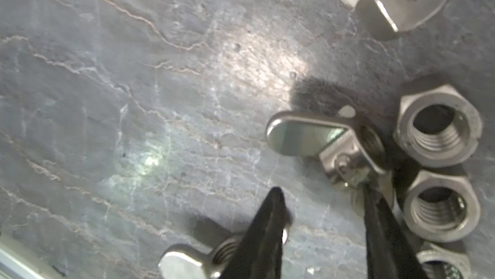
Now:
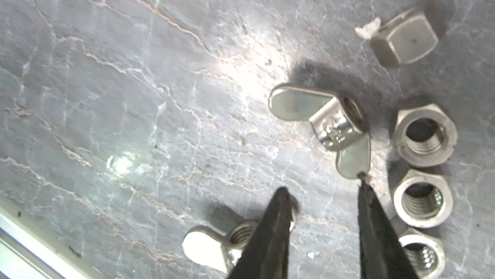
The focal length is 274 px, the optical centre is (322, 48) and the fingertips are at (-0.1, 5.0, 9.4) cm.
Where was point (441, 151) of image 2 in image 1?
[461, 146]
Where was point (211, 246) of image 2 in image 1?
[191, 268]
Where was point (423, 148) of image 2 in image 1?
[436, 143]
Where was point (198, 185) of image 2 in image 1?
[175, 197]
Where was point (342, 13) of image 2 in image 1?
out of view
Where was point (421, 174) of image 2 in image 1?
[436, 177]
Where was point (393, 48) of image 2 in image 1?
[384, 10]
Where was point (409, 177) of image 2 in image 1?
[421, 181]
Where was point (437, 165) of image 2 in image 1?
[456, 164]
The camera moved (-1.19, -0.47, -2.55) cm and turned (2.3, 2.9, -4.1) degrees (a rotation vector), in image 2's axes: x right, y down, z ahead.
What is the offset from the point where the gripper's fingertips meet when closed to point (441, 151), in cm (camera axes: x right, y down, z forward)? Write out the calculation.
Same point in image 1: (461, 146)
Lens distortion: small, but non-square pixels can throw off triangulation
Estimated depth: about 10.9 cm
Right of the camera: about 4.7 cm
Down from the camera: about 3.8 cm
From the fingertips = (right, down, depth) - fingertips = (4.7, 3.8, 10.9) - (-0.1, 5.0, 9.4) = (4.8, -1.2, 1.5) cm
Between the fingers? no
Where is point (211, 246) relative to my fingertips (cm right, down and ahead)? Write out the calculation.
Same point in image 1: (191, 268)
Lens distortion: small
With the camera's turn undone = (191, 268) rotated by (-2.3, -2.9, 4.1) degrees = (152, 282)
Disparity in x = 152 - 211 = -59 px
Pixels from centre = 152 - 322 = -170 px
Depth = (focal length * move right - pixels from centre * move ahead) / disparity = (274 * (-1.19) - (-170) * (-2.55)) / (-59) = (-326.06 - 433.5) / (-59) = -759.56 / (-59) = 12.9 cm
Right of the camera: about -5.3 cm
Down from the camera: about 8.8 cm
From the fingertips = (right, down, depth) - fingertips = (-5.3, 8.8, 12.9) - (-0.1, 5.0, 9.4) = (-5.2, 3.8, 3.5) cm
Between the fingers? no
